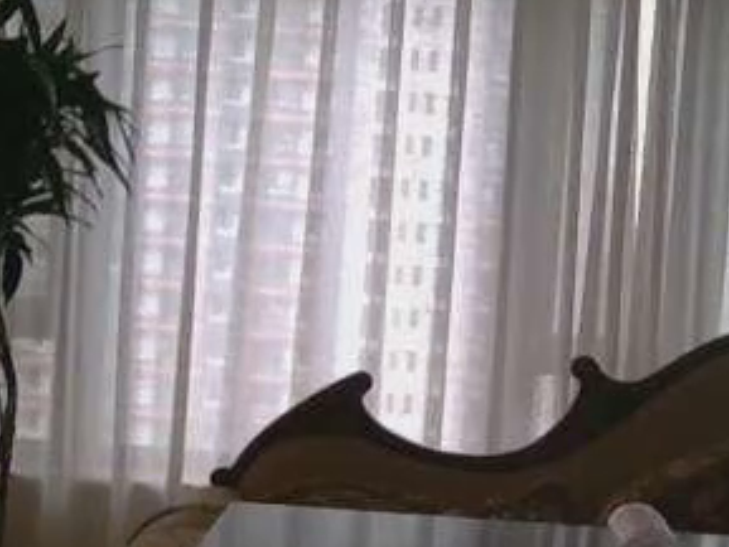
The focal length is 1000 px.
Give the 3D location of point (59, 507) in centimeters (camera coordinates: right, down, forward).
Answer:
(-92.5, 71.2, 298.6)

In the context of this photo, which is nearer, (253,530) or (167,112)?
(253,530)

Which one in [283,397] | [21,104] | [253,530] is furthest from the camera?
[283,397]

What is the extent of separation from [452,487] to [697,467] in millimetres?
556

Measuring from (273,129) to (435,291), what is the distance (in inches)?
26.80

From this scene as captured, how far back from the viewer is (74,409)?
299.9 centimetres

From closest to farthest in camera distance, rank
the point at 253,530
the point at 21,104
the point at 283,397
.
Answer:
the point at 253,530
the point at 21,104
the point at 283,397

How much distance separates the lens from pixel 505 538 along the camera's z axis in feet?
3.485

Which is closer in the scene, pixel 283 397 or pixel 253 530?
pixel 253 530

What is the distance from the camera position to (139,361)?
2.985 meters

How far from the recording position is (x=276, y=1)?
3.023 m

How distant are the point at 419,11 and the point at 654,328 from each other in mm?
1192

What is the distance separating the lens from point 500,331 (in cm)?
299.5

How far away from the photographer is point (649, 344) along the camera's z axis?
3011mm

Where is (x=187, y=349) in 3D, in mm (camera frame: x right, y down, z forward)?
(-525, 228, 2968)

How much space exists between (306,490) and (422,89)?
136.2cm

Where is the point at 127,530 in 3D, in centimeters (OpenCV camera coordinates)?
(-70.3, 76.4, 291.5)

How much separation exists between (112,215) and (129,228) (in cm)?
6.9

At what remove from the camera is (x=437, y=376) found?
2.987m

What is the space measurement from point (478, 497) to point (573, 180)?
1.170m

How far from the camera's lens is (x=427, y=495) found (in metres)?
2.278

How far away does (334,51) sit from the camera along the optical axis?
3022mm
